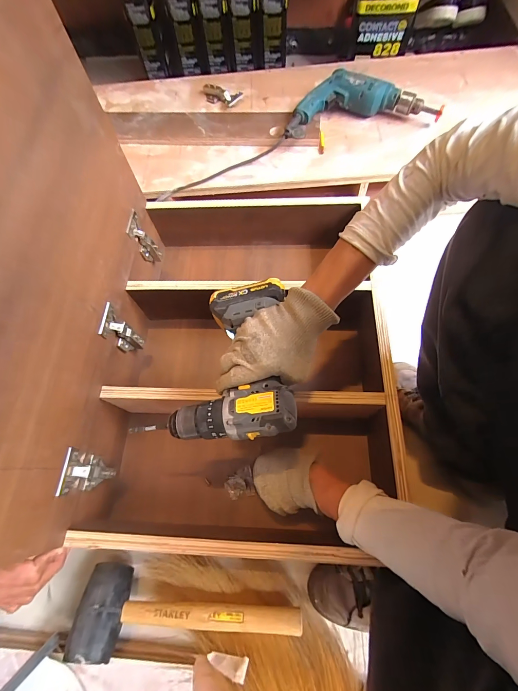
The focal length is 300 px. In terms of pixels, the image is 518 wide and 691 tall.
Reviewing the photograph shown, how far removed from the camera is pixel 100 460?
50.8 cm

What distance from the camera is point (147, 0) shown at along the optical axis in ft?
3.09

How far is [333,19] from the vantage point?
1.00 m

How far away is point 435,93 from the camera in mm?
722

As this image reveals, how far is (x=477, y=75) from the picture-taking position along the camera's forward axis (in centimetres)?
73.8

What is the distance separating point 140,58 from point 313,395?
134.3 centimetres

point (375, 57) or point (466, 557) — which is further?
point (375, 57)

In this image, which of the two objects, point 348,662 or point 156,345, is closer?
point 348,662

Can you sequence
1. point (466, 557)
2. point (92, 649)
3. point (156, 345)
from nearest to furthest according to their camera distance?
point (466, 557), point (92, 649), point (156, 345)

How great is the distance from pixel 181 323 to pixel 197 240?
0.742ft

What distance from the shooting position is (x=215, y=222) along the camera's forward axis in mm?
701

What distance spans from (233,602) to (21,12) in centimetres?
84.4

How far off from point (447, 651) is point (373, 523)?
0.12m

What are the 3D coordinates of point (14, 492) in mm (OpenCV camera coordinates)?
(-277, 167, 344)

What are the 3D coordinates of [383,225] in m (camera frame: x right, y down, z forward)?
(0.141, -0.136, 0.345)

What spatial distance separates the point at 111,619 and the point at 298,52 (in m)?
1.65

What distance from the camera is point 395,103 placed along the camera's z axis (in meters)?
0.69

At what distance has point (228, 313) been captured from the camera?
1.436 ft

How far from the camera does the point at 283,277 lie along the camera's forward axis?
78.1 cm

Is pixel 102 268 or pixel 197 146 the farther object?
pixel 197 146

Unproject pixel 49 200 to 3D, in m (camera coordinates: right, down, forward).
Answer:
(-0.273, -0.189, 0.396)

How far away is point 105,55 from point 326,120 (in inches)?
46.21

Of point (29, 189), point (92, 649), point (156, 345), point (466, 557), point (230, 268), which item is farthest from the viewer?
point (230, 268)
